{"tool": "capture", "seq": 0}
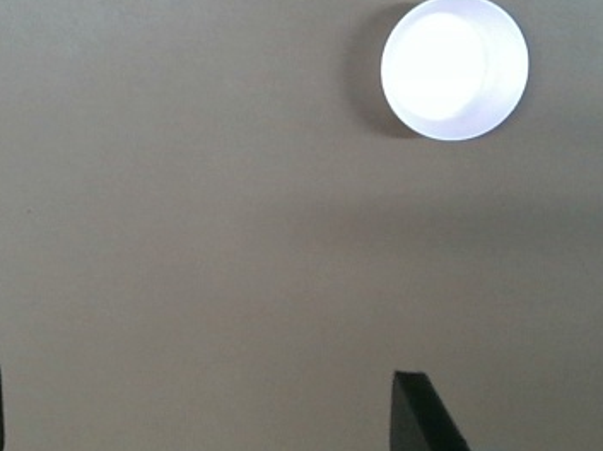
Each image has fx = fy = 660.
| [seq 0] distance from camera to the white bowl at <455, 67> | 58.9 centimeters |
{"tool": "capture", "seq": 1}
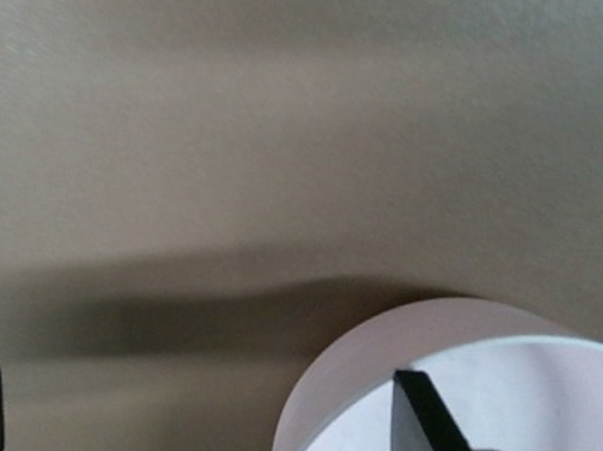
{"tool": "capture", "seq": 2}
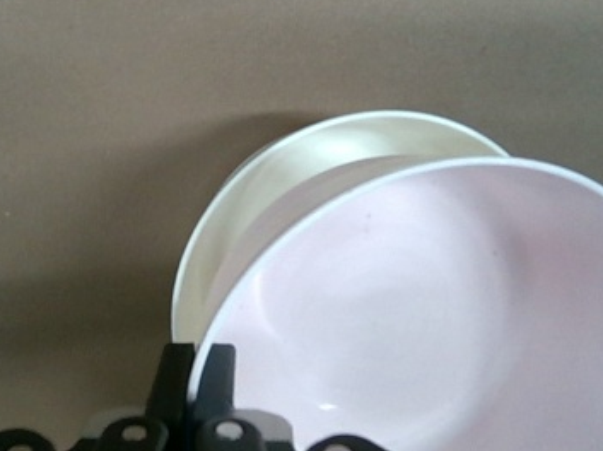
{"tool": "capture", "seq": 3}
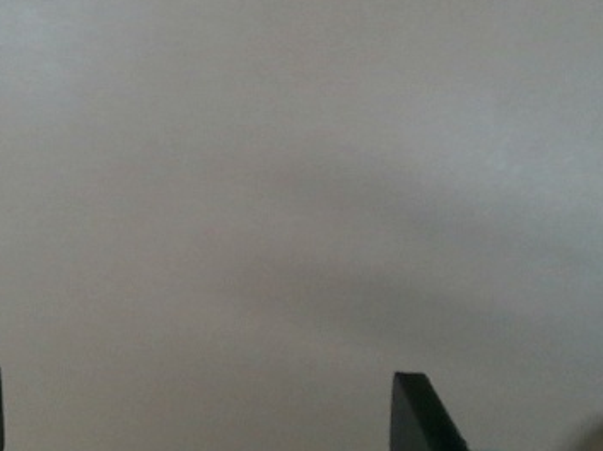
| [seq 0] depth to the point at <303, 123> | 59.8 centimeters |
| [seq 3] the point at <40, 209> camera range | 49.8 centimeters |
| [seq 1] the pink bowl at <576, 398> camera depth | 20.9 centimeters |
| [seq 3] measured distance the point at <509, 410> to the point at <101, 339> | 34.6 centimeters |
